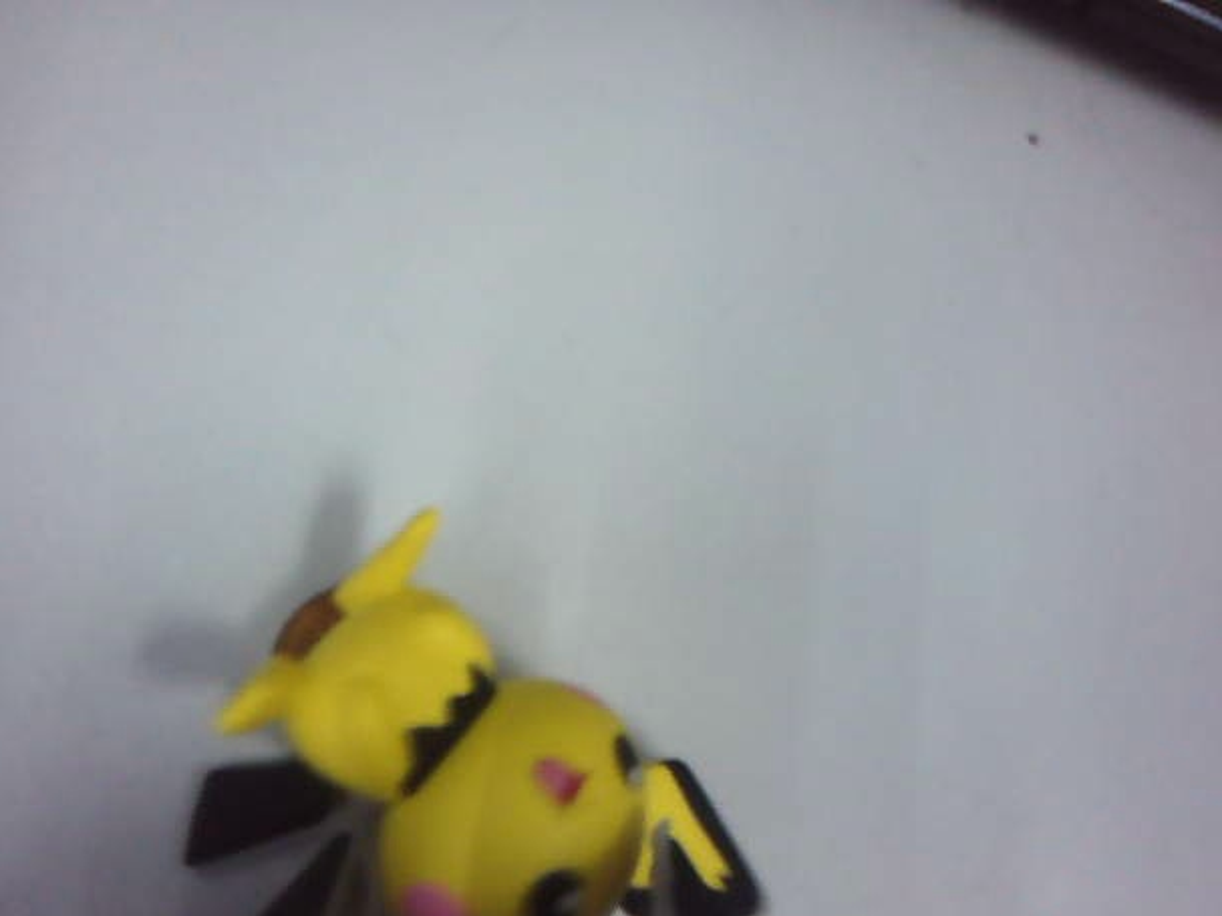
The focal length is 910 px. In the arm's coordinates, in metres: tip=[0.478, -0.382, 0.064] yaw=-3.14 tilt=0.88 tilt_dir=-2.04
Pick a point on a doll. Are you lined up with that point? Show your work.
Doll: pixel (464, 778)
Where the gripper would land if lowered straight down: (505, 851)
Gap right in the picture ≈ -0.007 m
Gap up in the picture ≈ 0.007 m
Picture right, in the arm's axes = (cos(yaw), sin(yaw)) = (cos(-3.14), sin(-3.14)) = (-1.000, -0.002)
Picture up, in the arm's axes = (-sin(yaw), cos(yaw)) = (0.002, -1.000)
Move = gap right · picture right + gap up · picture up = -0.007 · (-1.000, -0.002) + 0.007 · (0.002, -1.000) = (0.007, -0.007) m
Goal = tip + move = (0.478, -0.382) + (0.007, -0.007) = (0.485, -0.389) m
Length of the move = √(0.007² + (-0.007)²) = 0.010 m
Lined up (within 0.02 m)? 0.010 < 0.02, so yes
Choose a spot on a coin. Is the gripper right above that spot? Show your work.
Coin: pixel (304, 627)
Where the gripper would land if lowered straight down: (505, 851)
Gap right in the picture ≈ -0.020 m
Gap up in the picture ≈ 0.022 m
Picture right, in the arm's axes = (cos(yaw), sin(yaw)) = (cos(-3.14), sin(-3.14)) = (-1.000, -0.002)
Picture up, in the arm's axes = (-sin(yaw), cos(yaw)) = (0.002, -1.000)
Move = gap right · picture right + gap up · picture up = -0.020 · (-1.000, -0.002) + 0.022 · (0.002, -1.000) = (0.020, -0.022) m
Goal = tip + move = (0.478, -0.382) + (0.020, -0.022) = (0.498, -0.404) m
Length of the move = √(0.020² + (-0.022)²) = 0.030 m
Lined up (within 0.02 m)? 0.030 ≥ 0.02, so no
